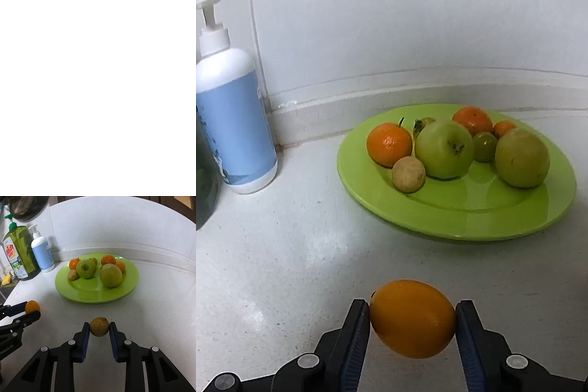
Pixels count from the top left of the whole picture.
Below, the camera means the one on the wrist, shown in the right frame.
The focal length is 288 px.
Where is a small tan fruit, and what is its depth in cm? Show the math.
Position in the image: (408, 173)
Edges: (395, 188), (421, 162)
Size in pixels = √((421 − 395)² + (188 − 162)²) = 37 px
Real size ≈ 2.9 cm
Distance from the camera = focal length × real size ÷ size in pixels = 288 × 2.9 ÷ 37 = 22.6 cm
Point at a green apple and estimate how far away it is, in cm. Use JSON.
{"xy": [445, 150], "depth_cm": 21.7}
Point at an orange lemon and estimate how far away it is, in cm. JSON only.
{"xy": [413, 318], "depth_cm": 10.9}
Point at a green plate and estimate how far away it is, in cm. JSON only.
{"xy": [462, 217], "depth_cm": 20.3}
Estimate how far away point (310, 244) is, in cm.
20.2
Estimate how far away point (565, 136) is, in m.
0.335
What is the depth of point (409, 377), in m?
0.139
